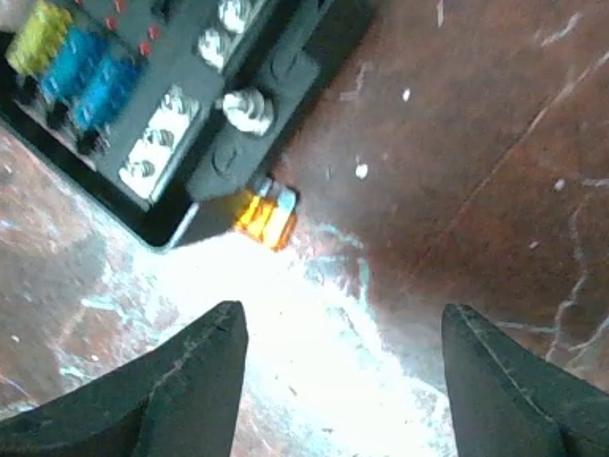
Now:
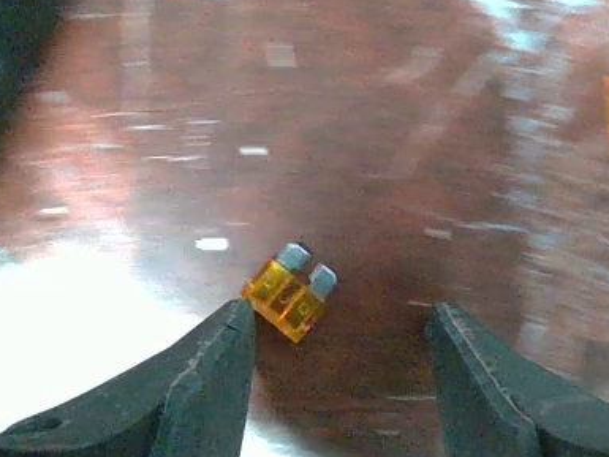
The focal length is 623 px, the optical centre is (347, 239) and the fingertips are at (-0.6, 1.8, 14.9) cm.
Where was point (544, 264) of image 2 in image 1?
out of view
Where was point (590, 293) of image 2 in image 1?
out of view
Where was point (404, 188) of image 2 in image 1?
[534, 142]
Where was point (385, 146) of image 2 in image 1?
[520, 101]
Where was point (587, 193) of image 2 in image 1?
out of view
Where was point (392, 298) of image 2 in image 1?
[513, 238]
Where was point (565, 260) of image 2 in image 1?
out of view
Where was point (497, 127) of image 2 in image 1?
out of view
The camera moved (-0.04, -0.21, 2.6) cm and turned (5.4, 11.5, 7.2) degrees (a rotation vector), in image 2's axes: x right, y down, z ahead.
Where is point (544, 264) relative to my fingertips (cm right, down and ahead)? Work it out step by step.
In image 1: out of view, so can't triangulate
Depth ~ 15.1 cm
Right of the camera = (x - centre x) * depth / focal length = (544 - 347) * 15.1 / 623 = 4.8 cm
Down from the camera = (y - centre y) * depth / focal length = (264 - 239) * 15.1 / 623 = 0.6 cm
From the fingertips = (right, down, depth) - fingertips = (4.8, 0.6, 15.1) - (-0.6, 1.8, 14.9) = (5.4, -1.2, 0.2) cm
Between the fingers? no
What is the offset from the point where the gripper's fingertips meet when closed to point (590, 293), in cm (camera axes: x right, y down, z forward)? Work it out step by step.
In image 1: out of view, so can't triangulate
Depth ~ 15.2 cm
Right of the camera = (x - centre x) * depth / focal length = (590 - 347) * 15.2 / 623 = 5.9 cm
Down from the camera = (y - centre y) * depth / focal length = (293 - 239) * 15.2 / 623 = 1.3 cm
From the fingertips = (right, down, depth) - fingertips = (5.9, 1.3, 15.2) - (-0.6, 1.8, 14.9) = (6.5, -0.5, 0.3) cm
Between the fingers? no
